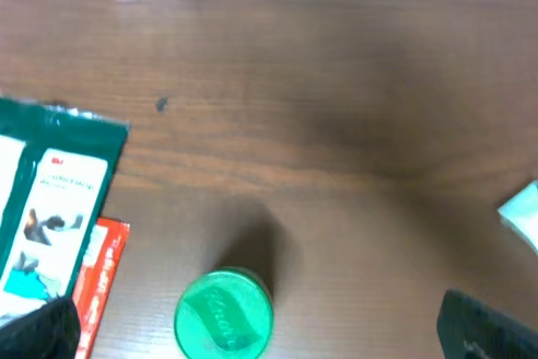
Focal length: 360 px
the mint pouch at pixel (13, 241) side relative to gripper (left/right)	Left
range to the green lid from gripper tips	13.7 cm
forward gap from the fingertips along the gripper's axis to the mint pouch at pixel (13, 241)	19.7 cm
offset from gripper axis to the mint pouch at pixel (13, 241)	Left: 21.6 cm; down: 9.8 cm
